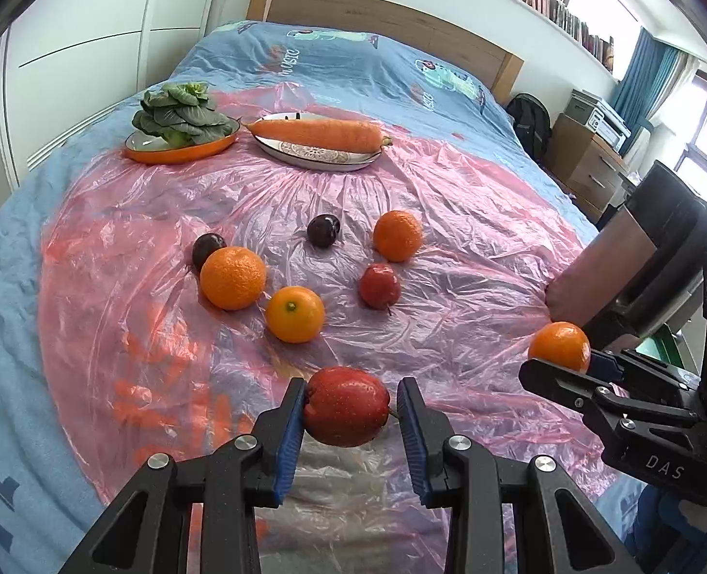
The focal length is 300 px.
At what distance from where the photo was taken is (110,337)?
0.441 feet

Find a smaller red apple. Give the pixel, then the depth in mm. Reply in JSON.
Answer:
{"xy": [380, 285], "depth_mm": 214}

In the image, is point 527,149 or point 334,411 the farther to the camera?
point 527,149

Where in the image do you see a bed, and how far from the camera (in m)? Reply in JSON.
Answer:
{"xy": [106, 370], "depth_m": 0.123}

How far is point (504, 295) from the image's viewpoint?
0.881ft

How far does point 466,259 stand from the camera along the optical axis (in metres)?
0.286

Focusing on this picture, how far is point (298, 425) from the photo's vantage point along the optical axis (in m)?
0.094

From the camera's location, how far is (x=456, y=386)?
19.0 centimetres

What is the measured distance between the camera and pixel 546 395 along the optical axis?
117 mm

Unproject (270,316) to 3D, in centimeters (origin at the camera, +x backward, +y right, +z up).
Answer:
(-17.5, -5.0, -1.7)

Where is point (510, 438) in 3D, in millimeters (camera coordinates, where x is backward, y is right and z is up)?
(-168, 111, -104)

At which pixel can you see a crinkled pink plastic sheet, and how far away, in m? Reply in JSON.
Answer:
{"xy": [469, 282], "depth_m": 0.266}

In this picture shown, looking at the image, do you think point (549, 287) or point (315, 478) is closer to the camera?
point (315, 478)

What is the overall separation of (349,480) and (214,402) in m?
0.084

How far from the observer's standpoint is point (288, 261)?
0.224 meters

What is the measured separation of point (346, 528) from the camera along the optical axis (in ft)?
0.376

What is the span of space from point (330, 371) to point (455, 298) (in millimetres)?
173

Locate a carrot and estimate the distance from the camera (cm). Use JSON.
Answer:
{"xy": [315, 133], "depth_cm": 35.8}

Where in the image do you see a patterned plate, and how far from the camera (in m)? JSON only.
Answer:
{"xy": [320, 158], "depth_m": 0.355}

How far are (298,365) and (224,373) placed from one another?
0.147ft

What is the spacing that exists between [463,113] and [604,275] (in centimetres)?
107.7

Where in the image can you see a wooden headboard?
(397, 21)

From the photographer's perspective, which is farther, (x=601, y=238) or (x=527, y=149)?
(x=527, y=149)
